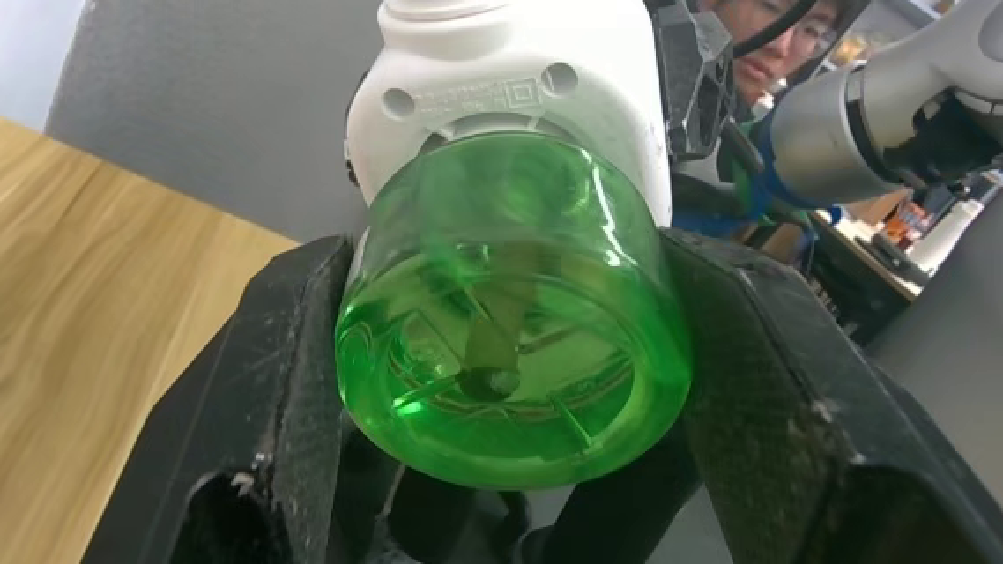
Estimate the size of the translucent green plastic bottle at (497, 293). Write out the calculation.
True span ≈ 4.8 cm
Opposite edges: (462, 140), (542, 485)
Span in pixels = √((542 − 462)² + (485 − 140)²) = 354 px
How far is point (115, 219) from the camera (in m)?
0.524
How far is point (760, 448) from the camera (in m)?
0.069
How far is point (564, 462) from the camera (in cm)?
9.2
